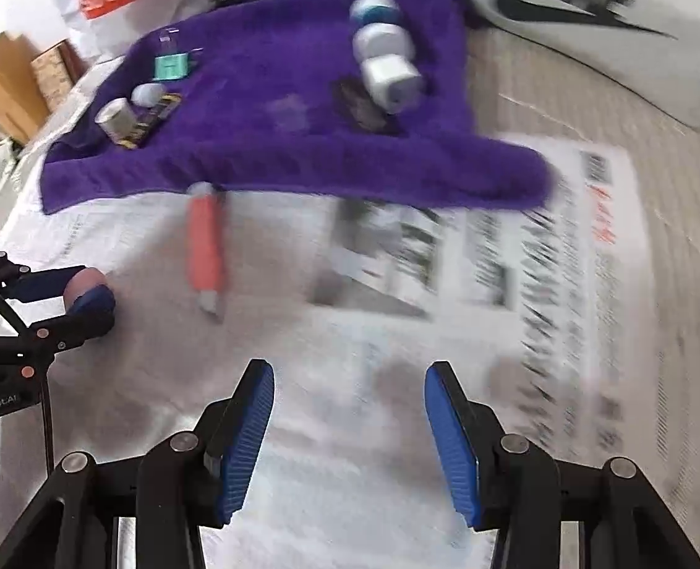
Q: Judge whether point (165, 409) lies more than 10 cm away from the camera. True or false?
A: True.
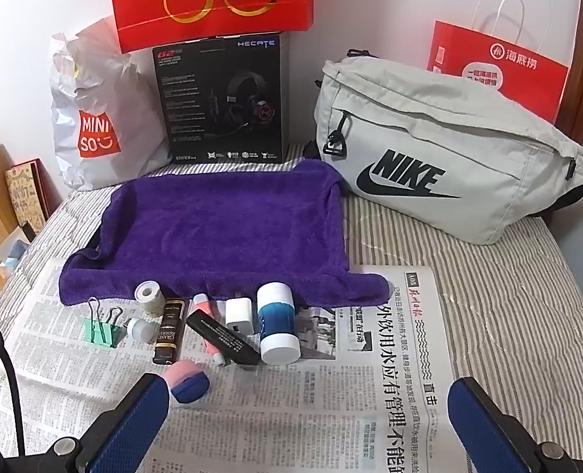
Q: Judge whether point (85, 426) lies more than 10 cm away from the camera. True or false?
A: True.
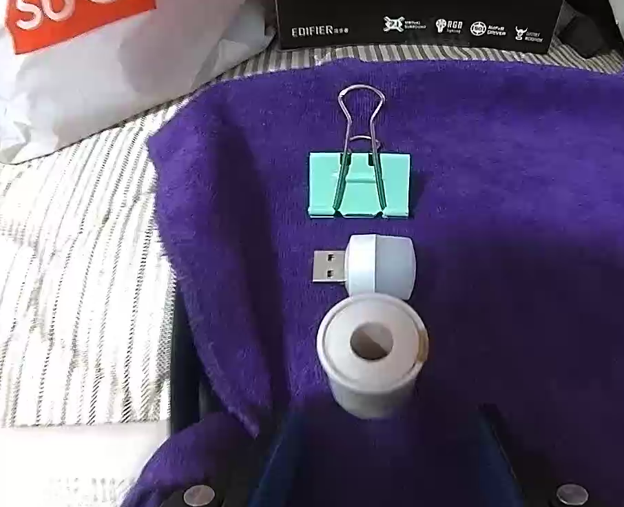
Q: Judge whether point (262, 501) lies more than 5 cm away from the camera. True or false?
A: True.
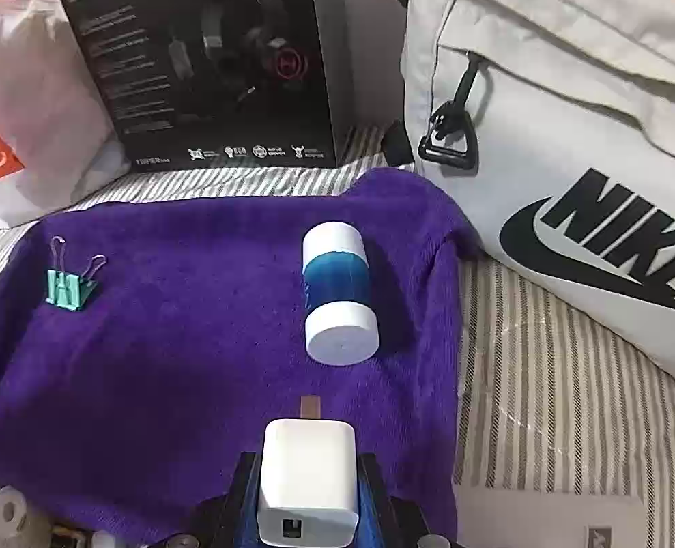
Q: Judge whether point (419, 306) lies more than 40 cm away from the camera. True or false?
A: False.
